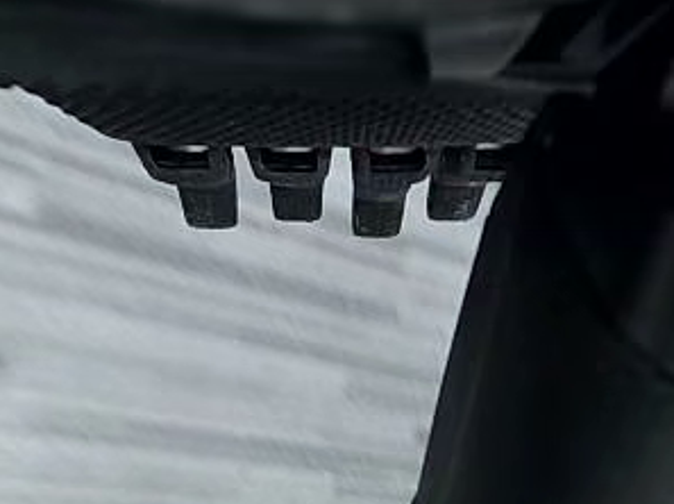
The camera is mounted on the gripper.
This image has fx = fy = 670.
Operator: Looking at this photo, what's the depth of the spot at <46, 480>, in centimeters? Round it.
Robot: 54 centimeters
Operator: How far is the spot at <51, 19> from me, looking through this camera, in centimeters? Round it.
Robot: 5 centimeters
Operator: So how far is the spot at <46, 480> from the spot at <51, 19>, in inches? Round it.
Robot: 22 inches
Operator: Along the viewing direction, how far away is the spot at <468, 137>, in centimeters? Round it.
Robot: 8 centimeters
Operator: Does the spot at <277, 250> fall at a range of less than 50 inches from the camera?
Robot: yes
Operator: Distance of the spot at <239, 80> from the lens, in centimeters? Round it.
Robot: 6 centimeters
